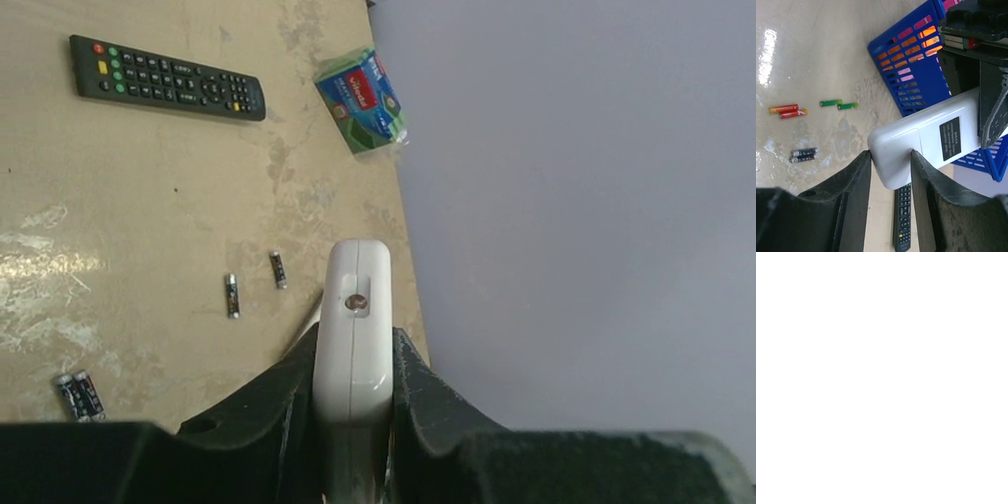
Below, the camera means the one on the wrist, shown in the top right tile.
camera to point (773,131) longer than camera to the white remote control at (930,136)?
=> yes
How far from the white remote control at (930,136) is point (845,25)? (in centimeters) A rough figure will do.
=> 37 centimeters
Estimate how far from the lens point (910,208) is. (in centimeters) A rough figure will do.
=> I'd say 50 centimeters.
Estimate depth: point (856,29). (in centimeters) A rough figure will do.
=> It's 44 centimeters away.
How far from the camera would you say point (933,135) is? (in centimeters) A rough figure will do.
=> About 15 centimeters.
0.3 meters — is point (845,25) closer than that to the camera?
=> no
